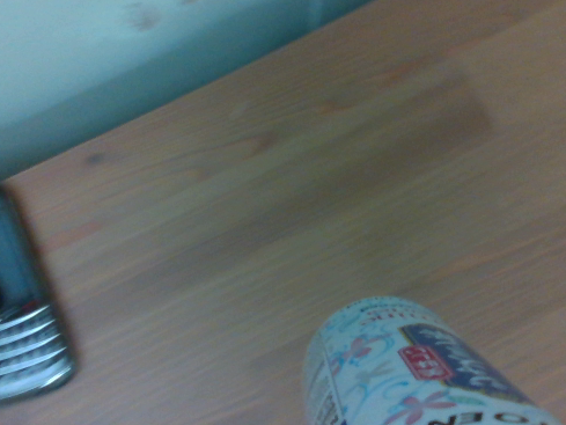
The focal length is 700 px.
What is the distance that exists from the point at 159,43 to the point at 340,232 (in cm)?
16.1

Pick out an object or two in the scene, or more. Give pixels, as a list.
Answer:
- can [429,398]

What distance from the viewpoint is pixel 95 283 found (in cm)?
35.7

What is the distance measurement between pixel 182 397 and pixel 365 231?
0.124 metres

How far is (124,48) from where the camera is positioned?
1.316 ft

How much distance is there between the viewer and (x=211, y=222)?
0.359m

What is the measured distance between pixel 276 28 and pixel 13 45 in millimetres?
177

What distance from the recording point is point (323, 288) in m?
0.354

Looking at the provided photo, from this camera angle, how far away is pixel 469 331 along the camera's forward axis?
353mm

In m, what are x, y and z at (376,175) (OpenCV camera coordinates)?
(0.048, -0.019, 0.356)

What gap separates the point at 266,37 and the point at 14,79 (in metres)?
0.168

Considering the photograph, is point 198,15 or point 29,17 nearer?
point 29,17

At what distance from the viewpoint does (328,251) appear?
1.163 ft

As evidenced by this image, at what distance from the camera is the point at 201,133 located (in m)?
0.360

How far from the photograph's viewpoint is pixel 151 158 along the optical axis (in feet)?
1.182

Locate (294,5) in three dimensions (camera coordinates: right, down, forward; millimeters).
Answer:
(7, -133, 447)
